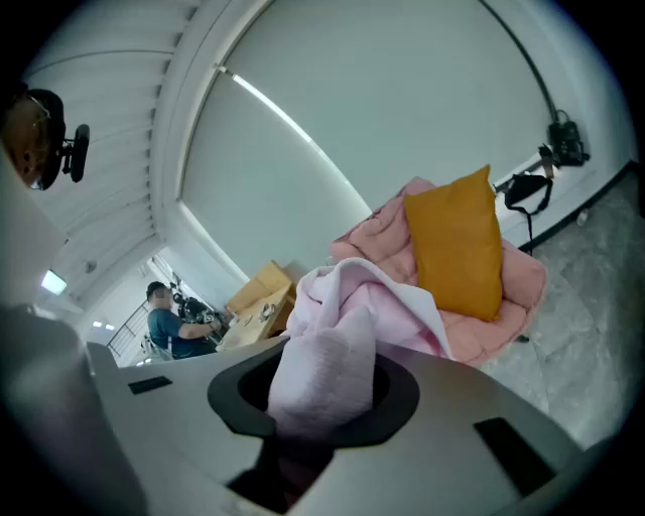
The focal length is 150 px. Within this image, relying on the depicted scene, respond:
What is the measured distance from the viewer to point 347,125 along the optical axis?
75.5 centimetres

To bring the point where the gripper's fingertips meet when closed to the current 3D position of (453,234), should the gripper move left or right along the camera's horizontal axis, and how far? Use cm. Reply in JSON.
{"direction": "right", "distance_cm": 47.5}

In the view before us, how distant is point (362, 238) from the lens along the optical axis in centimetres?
79.5

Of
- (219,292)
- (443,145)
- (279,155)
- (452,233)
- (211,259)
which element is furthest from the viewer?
(219,292)

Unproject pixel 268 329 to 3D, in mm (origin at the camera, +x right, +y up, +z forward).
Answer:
(-382, -525, 1008)

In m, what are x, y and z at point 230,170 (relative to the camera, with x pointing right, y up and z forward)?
(-0.829, 0.777, 1.160)

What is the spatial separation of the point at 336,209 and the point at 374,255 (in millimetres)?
542

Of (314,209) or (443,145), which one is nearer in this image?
(443,145)

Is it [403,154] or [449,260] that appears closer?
[449,260]

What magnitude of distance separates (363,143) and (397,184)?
1.093ft

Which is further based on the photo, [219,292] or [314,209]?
[219,292]

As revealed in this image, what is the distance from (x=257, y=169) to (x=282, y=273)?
3.060 feet

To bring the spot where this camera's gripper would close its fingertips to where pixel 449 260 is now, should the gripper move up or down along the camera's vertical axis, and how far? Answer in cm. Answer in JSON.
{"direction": "up", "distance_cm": 3.7}

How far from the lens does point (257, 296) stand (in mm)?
1671

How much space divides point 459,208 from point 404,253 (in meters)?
0.379

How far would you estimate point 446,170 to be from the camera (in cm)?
70.3

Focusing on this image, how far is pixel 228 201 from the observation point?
1342mm

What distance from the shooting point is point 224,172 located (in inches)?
46.55

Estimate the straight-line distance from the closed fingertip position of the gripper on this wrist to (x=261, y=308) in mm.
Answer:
1480

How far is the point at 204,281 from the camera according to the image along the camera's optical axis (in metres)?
2.069

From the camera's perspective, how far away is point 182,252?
71.99 inches

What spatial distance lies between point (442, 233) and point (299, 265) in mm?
1276

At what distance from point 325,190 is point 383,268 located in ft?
2.325

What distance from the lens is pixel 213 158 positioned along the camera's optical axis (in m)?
1.121

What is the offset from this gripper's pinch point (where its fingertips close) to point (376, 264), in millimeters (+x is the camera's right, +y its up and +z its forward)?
(295, 9, 671)

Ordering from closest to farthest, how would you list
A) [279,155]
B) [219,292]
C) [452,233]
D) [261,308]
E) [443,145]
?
[452,233]
[443,145]
[279,155]
[261,308]
[219,292]

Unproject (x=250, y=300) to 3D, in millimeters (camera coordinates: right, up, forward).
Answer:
(-888, -557, 1766)
